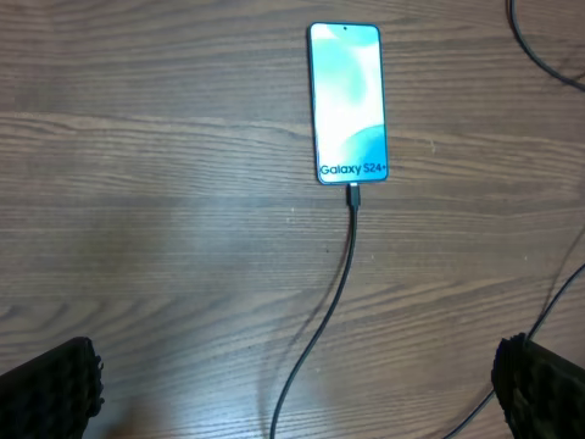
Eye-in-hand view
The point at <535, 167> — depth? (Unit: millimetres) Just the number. 464
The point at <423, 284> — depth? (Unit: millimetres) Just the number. 428
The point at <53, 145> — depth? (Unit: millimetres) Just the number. 332
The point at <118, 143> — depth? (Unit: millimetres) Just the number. 346
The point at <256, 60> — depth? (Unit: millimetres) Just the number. 377
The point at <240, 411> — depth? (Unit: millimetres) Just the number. 379
